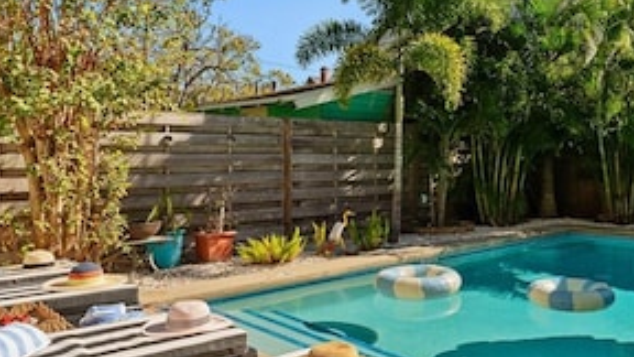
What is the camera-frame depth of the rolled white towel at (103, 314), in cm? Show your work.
Opposite edges: (79, 319), (128, 312)
Physical span across the line of sight ≈ 29.3 cm
Span in pixels = √((128 - 79)² + (319 - 312)²) = 49 px
Focal length ≈ 630 px
Depth = focal length · physical span / span in pixels = 630 · 29.3 / 49 = 376.7 cm
